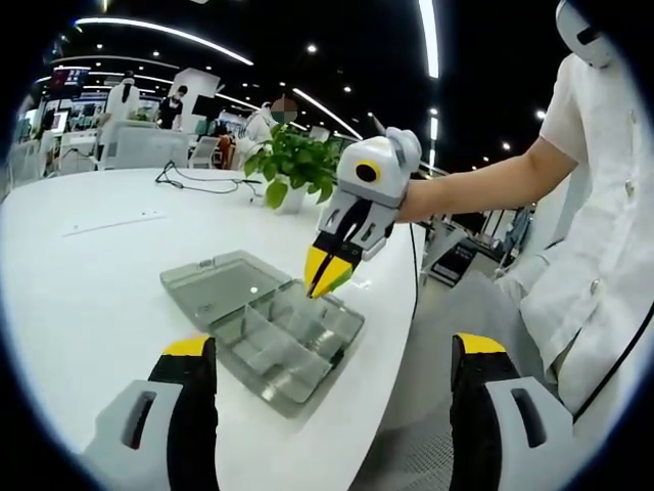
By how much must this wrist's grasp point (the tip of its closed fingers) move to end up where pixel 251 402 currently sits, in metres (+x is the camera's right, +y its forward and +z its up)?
(-0.080, 0.040, -0.093)

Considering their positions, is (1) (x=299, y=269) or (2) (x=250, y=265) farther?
(1) (x=299, y=269)

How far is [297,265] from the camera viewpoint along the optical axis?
43.8cm

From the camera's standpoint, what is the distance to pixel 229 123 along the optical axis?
4.08 metres

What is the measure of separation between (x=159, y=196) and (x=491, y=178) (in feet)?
2.61

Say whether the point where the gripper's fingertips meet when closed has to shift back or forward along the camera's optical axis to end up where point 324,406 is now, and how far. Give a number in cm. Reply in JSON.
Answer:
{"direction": "forward", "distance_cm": 6.3}

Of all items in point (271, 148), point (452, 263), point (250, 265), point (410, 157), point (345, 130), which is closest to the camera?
point (410, 157)

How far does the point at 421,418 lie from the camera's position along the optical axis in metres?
0.17

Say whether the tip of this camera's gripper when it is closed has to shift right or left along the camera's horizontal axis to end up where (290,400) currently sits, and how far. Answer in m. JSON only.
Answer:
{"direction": "left", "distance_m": 0.036}

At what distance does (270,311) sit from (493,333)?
11.70 inches

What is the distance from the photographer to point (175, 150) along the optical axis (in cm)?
84.8

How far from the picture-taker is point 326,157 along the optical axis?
2.190 ft

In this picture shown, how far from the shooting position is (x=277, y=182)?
2.127 ft

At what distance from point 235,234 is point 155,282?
24.5cm

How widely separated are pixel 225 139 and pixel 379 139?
4.25 m

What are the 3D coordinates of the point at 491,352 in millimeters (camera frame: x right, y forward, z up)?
(74, 70, -50)

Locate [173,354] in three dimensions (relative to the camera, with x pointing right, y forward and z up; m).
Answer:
(-0.067, 0.064, -0.047)

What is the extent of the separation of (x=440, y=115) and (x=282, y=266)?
4481mm

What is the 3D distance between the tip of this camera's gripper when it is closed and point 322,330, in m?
0.18

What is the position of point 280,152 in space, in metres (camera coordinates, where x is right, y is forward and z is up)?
(-0.166, 0.646, 0.298)

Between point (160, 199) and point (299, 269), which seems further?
point (160, 199)

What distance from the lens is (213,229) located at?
17.27 inches

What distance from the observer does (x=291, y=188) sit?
689 millimetres

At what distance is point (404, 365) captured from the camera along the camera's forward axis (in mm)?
281

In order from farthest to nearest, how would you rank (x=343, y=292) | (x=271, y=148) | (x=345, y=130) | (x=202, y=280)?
(x=345, y=130), (x=271, y=148), (x=343, y=292), (x=202, y=280)

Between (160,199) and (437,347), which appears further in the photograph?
(160,199)

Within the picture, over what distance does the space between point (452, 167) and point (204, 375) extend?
19.722ft
